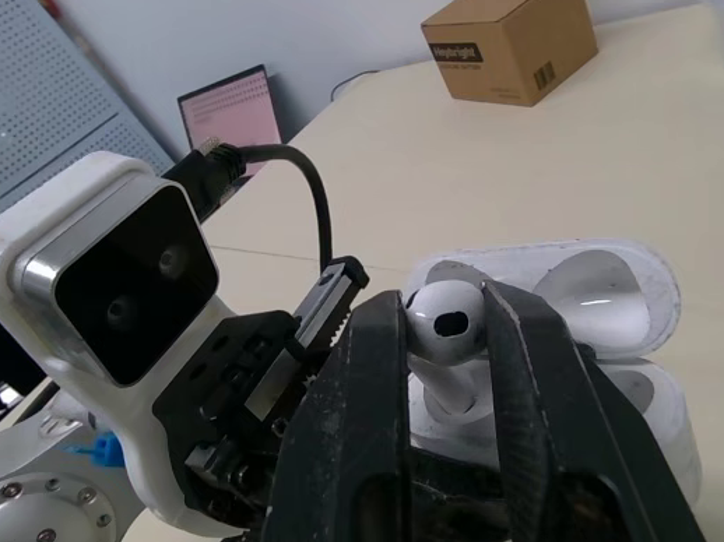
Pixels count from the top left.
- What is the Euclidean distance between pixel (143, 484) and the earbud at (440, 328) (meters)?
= 0.109
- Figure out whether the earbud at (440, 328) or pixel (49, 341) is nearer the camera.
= earbud at (440, 328)
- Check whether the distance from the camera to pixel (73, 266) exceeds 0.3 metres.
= No
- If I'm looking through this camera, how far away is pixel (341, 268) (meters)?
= 0.184
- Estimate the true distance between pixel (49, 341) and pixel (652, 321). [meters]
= 0.133
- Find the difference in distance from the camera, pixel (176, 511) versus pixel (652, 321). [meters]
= 0.065
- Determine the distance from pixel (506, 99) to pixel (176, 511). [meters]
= 0.525
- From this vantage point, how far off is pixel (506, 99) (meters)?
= 0.573
